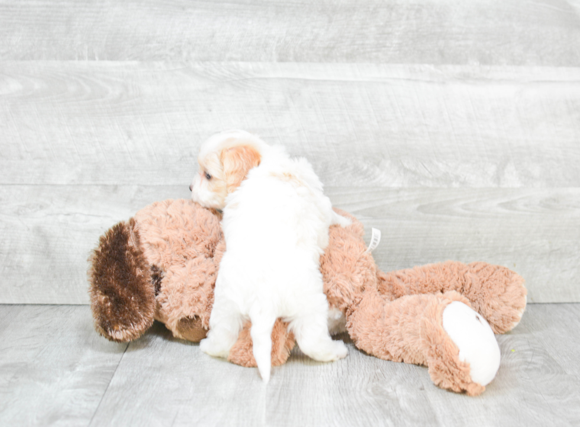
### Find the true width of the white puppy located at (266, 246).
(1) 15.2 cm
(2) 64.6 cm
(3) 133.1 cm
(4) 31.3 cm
1

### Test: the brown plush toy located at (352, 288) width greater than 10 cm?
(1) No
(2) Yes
2

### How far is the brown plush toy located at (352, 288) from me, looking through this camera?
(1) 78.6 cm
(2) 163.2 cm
1

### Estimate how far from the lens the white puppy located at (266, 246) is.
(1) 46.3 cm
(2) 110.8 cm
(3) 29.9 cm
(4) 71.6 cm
4

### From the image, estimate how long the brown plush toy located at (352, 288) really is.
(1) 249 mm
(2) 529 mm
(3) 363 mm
2

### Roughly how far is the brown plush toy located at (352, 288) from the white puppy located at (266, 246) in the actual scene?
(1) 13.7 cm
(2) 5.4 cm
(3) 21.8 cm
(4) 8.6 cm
1

